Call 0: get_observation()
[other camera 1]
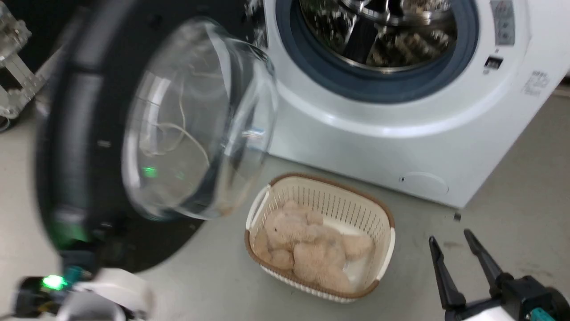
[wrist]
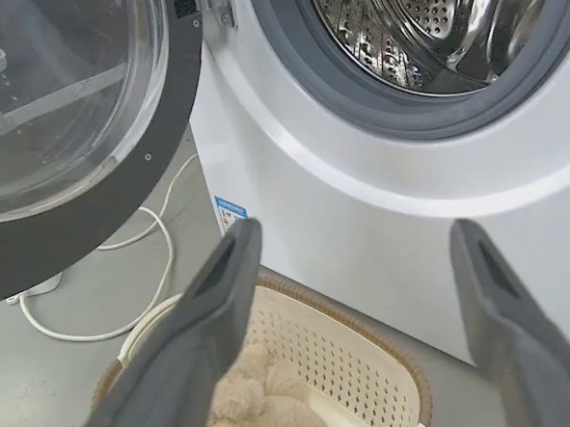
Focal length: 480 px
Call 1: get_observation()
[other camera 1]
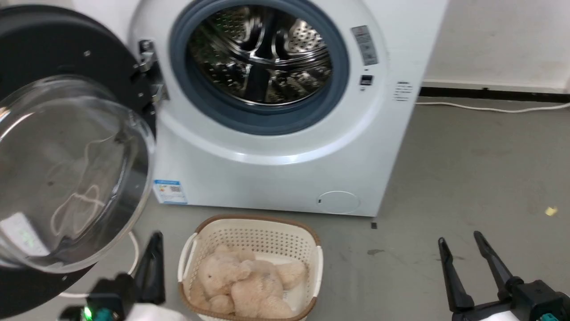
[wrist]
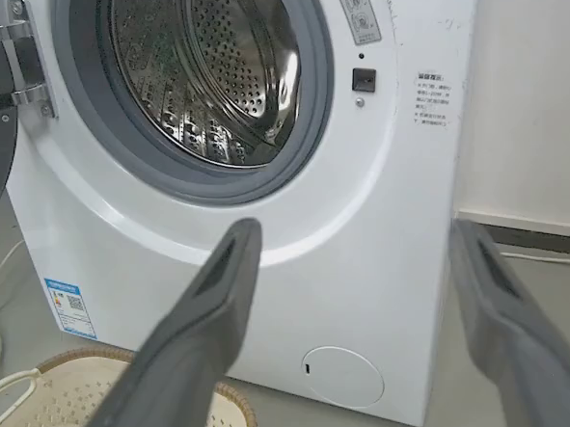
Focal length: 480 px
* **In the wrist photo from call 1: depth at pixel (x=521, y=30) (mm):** 796
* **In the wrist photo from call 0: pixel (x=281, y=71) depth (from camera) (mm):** 538
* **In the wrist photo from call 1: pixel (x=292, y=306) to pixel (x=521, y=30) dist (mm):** 642
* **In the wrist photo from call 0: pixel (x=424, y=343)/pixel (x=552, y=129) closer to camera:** pixel (x=552, y=129)
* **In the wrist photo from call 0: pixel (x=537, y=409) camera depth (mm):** 65
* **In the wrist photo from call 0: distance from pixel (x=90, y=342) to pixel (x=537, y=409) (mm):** 768
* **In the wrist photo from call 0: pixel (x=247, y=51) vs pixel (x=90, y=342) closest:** pixel (x=247, y=51)
